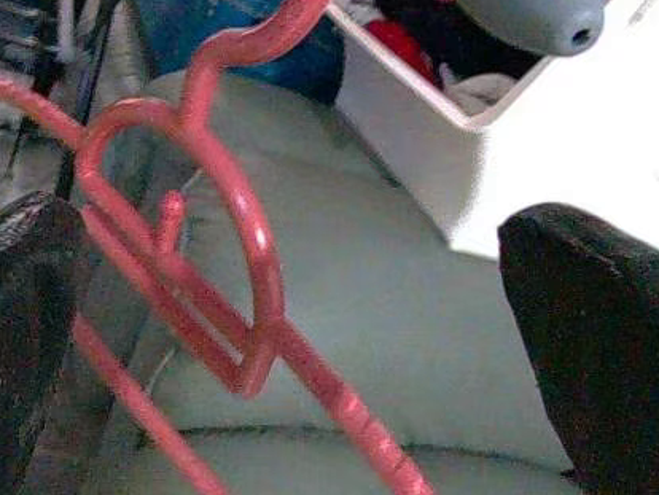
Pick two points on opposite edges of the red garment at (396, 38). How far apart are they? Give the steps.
Actual size ≈ 7.7 cm
Endpoints: (375, 21), (434, 70)
Apparent size = √((434 - 375)² + (70 - 21)²) = 77 px
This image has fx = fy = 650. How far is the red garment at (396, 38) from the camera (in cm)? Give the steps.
Depth = focal length · actual size / apparent size = 650 · 7.7 / 77 = 65.0 cm
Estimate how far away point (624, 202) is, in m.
0.53
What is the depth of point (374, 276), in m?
0.48
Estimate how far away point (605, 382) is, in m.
0.08
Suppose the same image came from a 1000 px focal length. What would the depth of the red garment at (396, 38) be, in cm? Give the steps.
Depth = focal length · actual size / apparent size = 1000 · 7.7 / 77 = 100.0 cm
